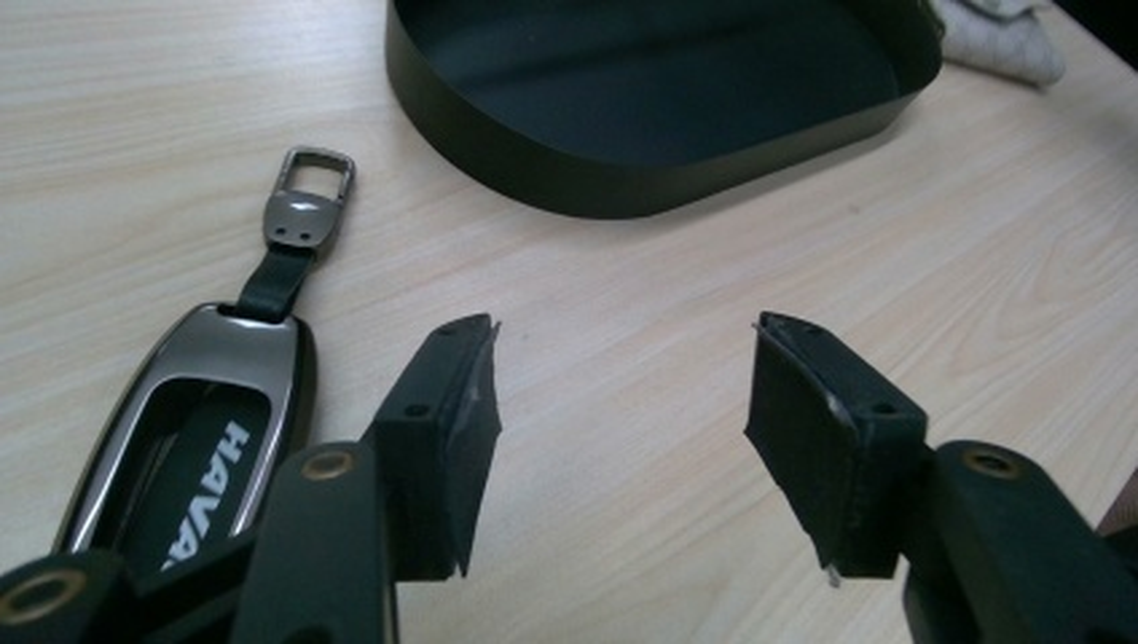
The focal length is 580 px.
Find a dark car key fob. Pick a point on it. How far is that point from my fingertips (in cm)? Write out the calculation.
Where the fingertips would meet: pixel (618, 360), depth ≈ 11.4 cm
Dark car key fob: pixel (208, 422), depth ≈ 13.3 cm
Ahead = object depth - fingertip depth = 13.3 - 11.4 = 1.9 cm
Right of the fingertips ≈ -9.3 cm
Down from the fingertips ≈ 1.6 cm
Straight-line distance = sqrt(ahead^2 + right^2 + down^2) = sqrt(1.9^2 + (-9.3)^2 + 1.6^2) = 9.6 cm
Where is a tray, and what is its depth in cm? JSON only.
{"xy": [610, 105], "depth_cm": 24.8}
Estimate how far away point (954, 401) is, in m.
0.23
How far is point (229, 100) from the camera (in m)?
0.19
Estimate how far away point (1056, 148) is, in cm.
35.2
